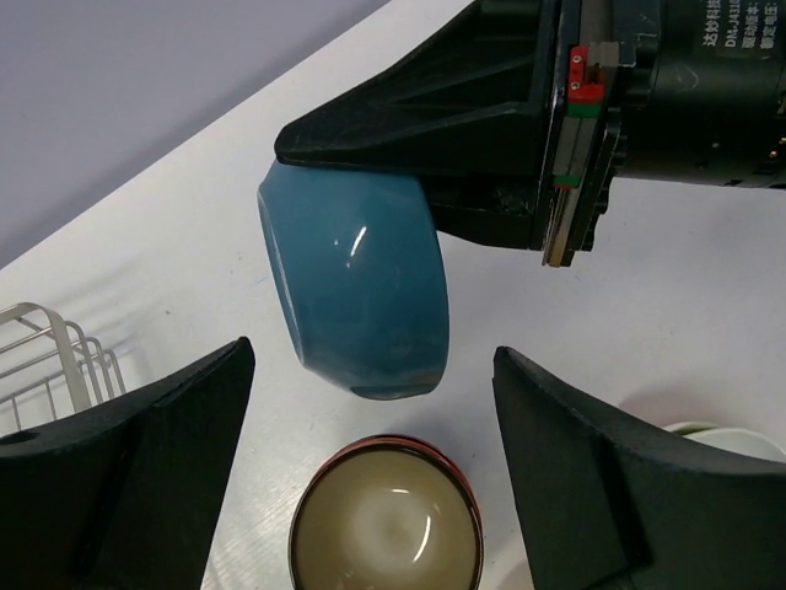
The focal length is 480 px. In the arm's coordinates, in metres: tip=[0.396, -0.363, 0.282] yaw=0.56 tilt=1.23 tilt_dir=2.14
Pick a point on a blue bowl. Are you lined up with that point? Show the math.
Blue bowl: at (356, 283)
Where the gripper would land if it went straight down: (372, 355)
Error right in the picture ≈ -0.004 m
Error up in the picture ≈ 0.019 m
Picture right, in the arm's axes = (cos(yaw), sin(yaw)) = (cos(0.56), sin(0.56)) = (0.847, 0.531)
Picture up, in the arm's axes = (-sin(yaw), cos(yaw)) = (-0.531, 0.847)
Move = error right × picture right + error up × picture up = -0.004 × (0.847, 0.531) + 0.019 × (-0.531, 0.847) = (-0.013, 0.014) m
New position = tip + move = (0.396, -0.363) + (-0.013, 0.014) = (0.383, -0.349) m
Length of the move = √((-0.013)² + 0.014²) = 0.019 m
Lined up (within 0.02 m)? 0.019 < 0.02, so yes
